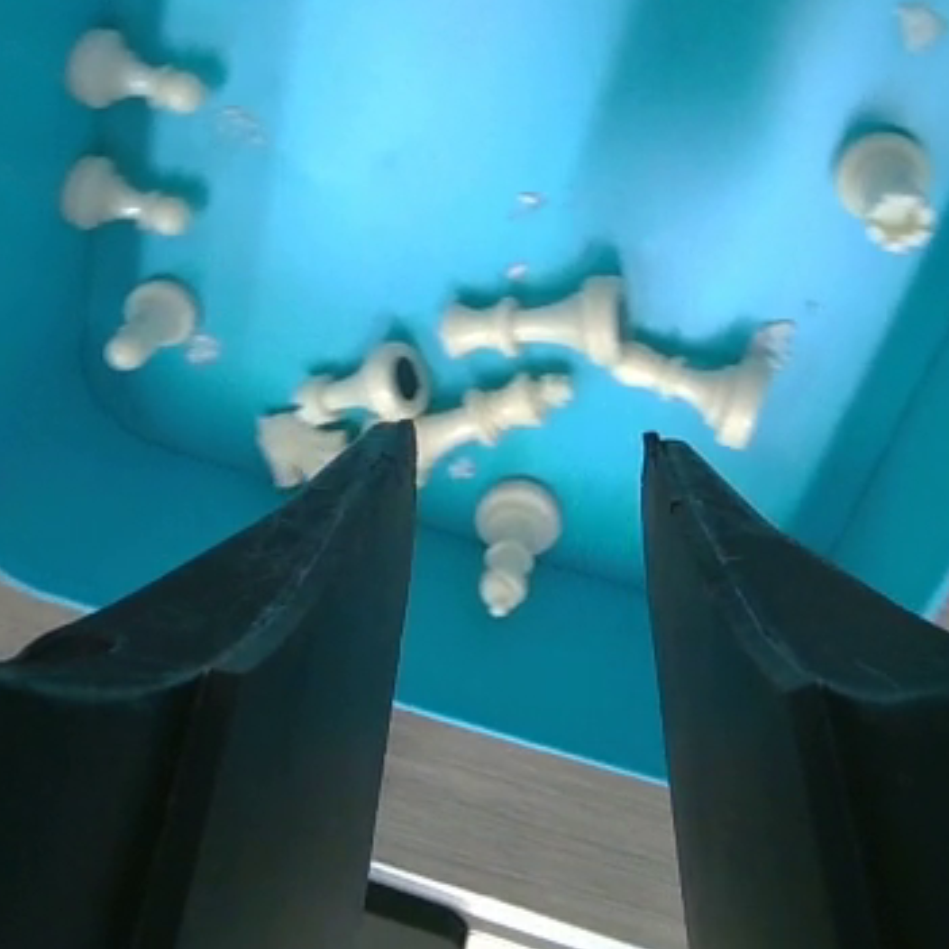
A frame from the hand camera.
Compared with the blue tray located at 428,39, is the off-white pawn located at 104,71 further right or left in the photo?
left

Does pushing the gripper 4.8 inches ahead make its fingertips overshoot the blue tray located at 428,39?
yes

